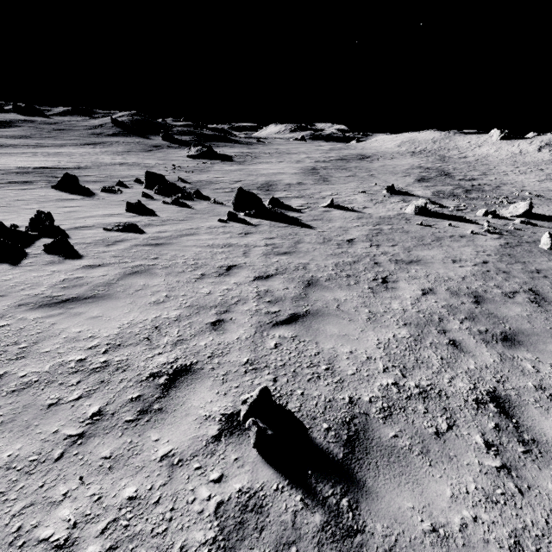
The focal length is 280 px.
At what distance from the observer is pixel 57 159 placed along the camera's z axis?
36125 millimetres

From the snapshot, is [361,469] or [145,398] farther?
[145,398]

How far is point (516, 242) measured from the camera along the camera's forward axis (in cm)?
1234

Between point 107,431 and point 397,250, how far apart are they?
395 inches

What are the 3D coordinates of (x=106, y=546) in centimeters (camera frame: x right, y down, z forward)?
(-114, 182, 186)

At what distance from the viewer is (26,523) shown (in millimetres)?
1944

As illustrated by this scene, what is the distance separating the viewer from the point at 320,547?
198cm

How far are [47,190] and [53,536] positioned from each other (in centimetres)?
2337

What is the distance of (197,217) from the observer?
44.7 ft

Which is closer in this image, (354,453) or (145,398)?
(354,453)

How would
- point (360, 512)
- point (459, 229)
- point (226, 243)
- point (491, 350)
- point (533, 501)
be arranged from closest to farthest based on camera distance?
point (360, 512) < point (533, 501) < point (491, 350) < point (226, 243) < point (459, 229)

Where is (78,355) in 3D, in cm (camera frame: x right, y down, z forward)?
(-260, 105, 364)

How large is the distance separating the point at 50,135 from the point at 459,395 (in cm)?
9533

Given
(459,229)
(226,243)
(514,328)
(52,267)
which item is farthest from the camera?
(459,229)

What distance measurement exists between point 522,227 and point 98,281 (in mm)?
19700

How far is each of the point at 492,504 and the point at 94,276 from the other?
7.27 meters

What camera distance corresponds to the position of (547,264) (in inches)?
392

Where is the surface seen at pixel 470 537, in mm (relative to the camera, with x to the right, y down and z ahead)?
(1508, 2030, 2141)

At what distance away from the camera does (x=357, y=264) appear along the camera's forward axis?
8469 mm

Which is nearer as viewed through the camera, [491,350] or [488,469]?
[488,469]

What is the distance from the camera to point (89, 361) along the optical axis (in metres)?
3.55

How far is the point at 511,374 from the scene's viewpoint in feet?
13.6

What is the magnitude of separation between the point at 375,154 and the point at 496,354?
231 feet
